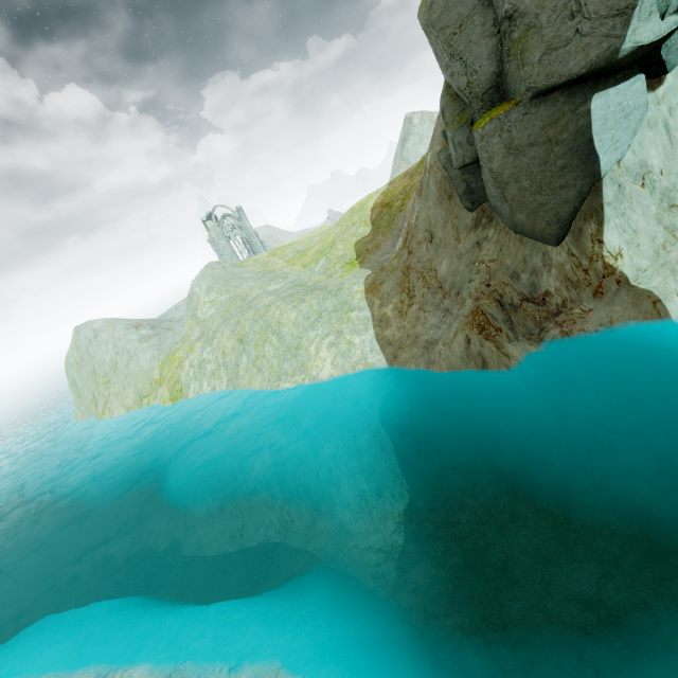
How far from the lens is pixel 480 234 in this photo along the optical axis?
597 inches

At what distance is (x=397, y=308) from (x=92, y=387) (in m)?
34.2

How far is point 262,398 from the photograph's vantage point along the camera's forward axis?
2164 cm

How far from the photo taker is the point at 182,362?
28.7 m

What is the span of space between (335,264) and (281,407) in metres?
13.1

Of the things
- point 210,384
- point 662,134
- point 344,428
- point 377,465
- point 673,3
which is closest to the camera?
point 673,3

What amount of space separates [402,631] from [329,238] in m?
28.1

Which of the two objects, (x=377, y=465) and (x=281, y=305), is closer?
(x=377, y=465)

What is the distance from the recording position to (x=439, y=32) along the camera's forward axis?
38.9 feet

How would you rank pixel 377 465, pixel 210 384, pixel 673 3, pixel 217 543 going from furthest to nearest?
1. pixel 210 384
2. pixel 217 543
3. pixel 377 465
4. pixel 673 3

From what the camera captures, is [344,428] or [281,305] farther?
[281,305]

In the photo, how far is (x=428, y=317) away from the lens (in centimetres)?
1667

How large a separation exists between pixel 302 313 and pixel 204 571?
52.3 ft

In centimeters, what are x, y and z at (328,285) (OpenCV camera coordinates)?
(-69, -367, 2327)

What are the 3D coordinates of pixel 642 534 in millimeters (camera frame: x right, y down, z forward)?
(9310, 5995, 10398)

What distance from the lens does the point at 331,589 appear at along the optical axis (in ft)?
39.3

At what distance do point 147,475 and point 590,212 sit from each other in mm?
32650

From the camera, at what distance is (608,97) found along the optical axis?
36.7 feet

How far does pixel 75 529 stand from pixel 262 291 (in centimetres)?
2553

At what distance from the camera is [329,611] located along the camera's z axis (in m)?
10.3

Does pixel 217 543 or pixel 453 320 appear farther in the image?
pixel 217 543

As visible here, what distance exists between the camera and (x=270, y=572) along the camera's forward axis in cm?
1770

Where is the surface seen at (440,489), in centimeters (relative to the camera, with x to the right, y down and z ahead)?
(434, 647, 1453)
